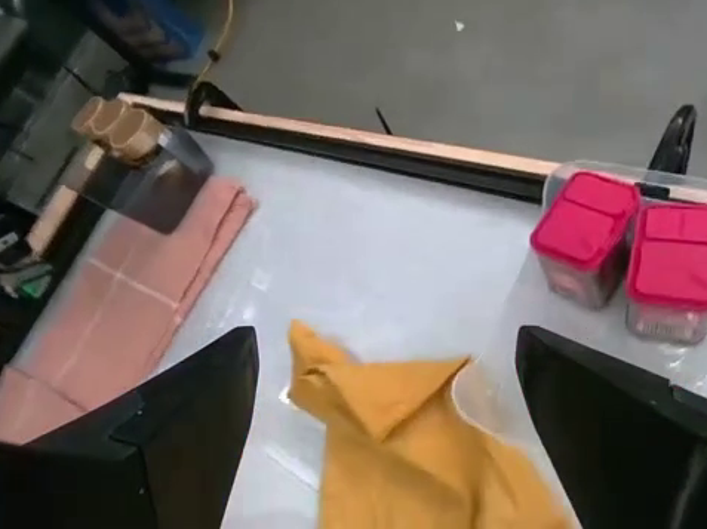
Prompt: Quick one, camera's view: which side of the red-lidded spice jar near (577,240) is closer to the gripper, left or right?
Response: Left

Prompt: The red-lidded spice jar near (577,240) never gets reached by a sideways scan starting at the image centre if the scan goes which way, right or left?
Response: Left

